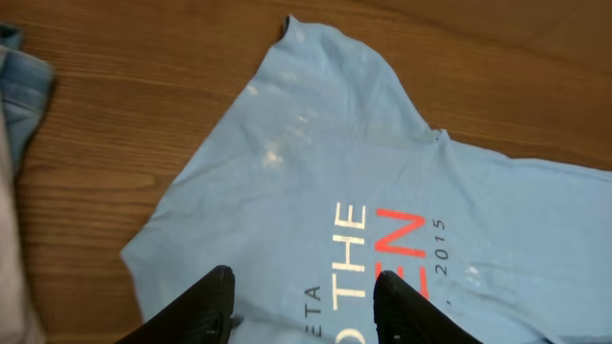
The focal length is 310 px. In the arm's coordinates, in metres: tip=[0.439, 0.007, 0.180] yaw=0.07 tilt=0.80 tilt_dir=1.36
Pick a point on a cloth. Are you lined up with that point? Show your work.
Cloth: pixel (26, 75)
Where the gripper would land, going straight down: (244, 274)
Error right in the image ≈ -0.175 m
Error up in the image ≈ 0.143 m
Image right, in the arm's axes = (cos(yaw), sin(yaw)) = (cos(0.07), sin(0.07)) = (0.998, 0.070)
Image up, in the arm's axes = (-sin(yaw), cos(yaw)) = (-0.070, 0.998)
Move = error right · image right + error up · image up = -0.175 · (0.998, 0.070) + 0.143 · (-0.070, 0.998) = (-0.185, 0.130) m
Target = tip + move = (0.439, 0.007) + (-0.185, 0.130) = (0.254, 0.137) m
Length of the move = √((-0.185)² + 0.130²) = 0.226 m
Lined up (within 0.02 m)? 0.226 ≥ 0.02, so no
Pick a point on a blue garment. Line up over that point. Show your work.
Blue garment: pixel (326, 194)
Where the gripper would land, going straight down: (244, 274)
Error right in the image ≈ 0.075 m
Error up in the image ≈ 0.076 m
Image right, in the arm's axes = (cos(yaw), sin(yaw)) = (cos(0.07), sin(0.07)) = (0.998, 0.070)
Image up, in the arm's axes = (-sin(yaw), cos(yaw)) = (-0.070, 0.998)
Move = error right · image right + error up · image up = 0.075 · (0.998, 0.070) + 0.076 · (-0.070, 0.998) = (0.070, 0.081) m
Target = tip + move = (0.439, 0.007) + (0.070, 0.081) = (0.509, 0.088) m
Length of the move = √(0.070² + 0.081²) = 0.107 m
Already lined up (within 0.02 m)? 0.107 ≥ 0.02, so no
